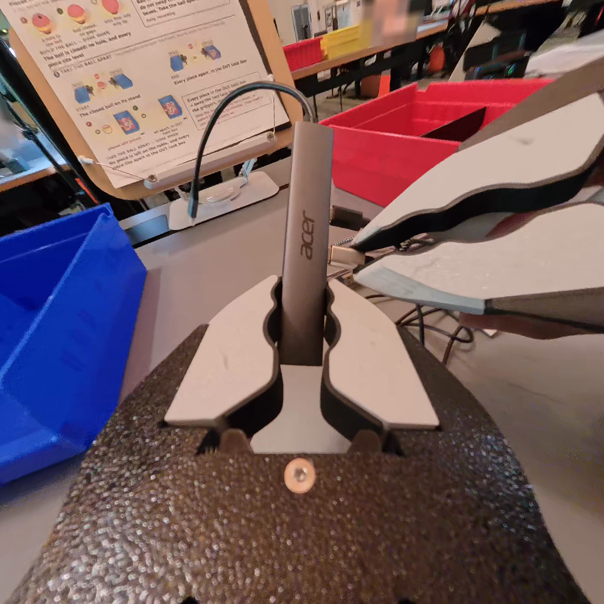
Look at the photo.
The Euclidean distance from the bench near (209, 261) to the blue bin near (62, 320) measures two hundred four millimetres.
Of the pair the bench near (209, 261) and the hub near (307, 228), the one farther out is the bench.
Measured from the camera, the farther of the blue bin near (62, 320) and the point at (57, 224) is the point at (57, 224).
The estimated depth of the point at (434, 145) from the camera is two hundred fifty-six millimetres.
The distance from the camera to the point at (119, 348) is two hundred sixty-five millimetres.
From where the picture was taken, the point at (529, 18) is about two thousand one hundred forty-four millimetres away.
